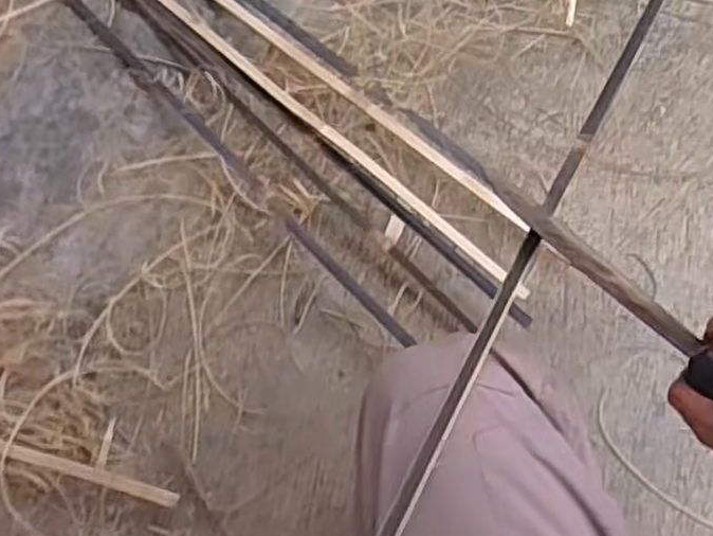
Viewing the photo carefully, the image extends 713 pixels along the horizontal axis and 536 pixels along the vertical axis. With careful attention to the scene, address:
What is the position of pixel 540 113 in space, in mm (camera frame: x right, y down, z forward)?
(201, -168, 864)

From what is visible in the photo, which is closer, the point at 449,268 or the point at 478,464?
the point at 478,464

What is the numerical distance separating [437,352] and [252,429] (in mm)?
314

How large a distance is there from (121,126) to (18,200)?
12.0 cm

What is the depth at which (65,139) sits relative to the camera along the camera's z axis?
85.8 cm

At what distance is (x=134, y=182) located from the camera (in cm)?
86.1

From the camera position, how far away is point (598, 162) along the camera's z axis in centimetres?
83.4

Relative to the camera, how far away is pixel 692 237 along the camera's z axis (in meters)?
0.794

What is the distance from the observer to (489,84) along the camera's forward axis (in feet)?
2.882

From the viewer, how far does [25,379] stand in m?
0.818

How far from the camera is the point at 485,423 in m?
0.490

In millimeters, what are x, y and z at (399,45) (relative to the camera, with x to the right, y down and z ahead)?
(49, -250, 900)

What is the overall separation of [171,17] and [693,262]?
1.973ft

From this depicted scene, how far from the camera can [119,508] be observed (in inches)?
30.05

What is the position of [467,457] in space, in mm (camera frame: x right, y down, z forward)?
(66, 109, 481)

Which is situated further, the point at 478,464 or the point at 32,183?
the point at 32,183

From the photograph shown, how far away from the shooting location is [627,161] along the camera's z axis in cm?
83.1

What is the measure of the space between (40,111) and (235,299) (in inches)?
10.86

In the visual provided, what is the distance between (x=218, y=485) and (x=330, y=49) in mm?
446

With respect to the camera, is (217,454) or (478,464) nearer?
(478,464)

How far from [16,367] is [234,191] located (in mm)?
260
